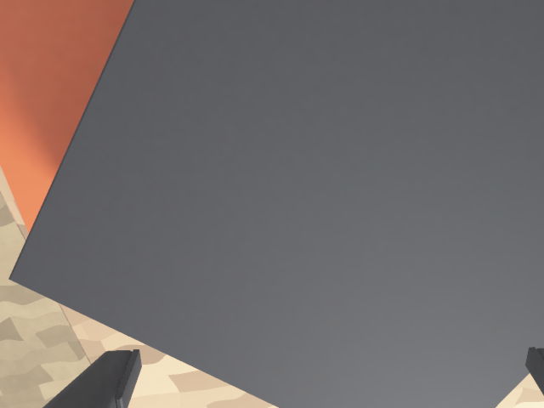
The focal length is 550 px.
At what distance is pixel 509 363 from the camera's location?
206 millimetres

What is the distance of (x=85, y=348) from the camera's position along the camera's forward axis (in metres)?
0.300

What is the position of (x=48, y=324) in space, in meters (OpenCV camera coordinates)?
(-0.461, 0.249, 1.139)

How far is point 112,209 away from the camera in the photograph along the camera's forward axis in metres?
0.186

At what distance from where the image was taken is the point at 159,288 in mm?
198

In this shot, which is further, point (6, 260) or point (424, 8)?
point (6, 260)

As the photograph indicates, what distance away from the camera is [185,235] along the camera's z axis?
189 mm

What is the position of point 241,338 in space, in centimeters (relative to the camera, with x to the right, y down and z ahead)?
(-1.1, 5.0, 20.6)

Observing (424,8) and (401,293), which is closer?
(424,8)

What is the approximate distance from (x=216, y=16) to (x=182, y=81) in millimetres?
22

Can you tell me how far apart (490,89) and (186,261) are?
0.114m

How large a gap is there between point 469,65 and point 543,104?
0.026 m

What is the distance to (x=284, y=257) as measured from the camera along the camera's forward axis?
0.191 meters

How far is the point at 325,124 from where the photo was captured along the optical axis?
17.2 cm

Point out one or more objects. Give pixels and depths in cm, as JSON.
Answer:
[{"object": "box", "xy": [313, 197], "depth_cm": 18.2}]

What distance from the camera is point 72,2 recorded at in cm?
22.8

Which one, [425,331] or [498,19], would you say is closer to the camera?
[498,19]

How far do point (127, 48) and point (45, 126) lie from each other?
10.4 cm
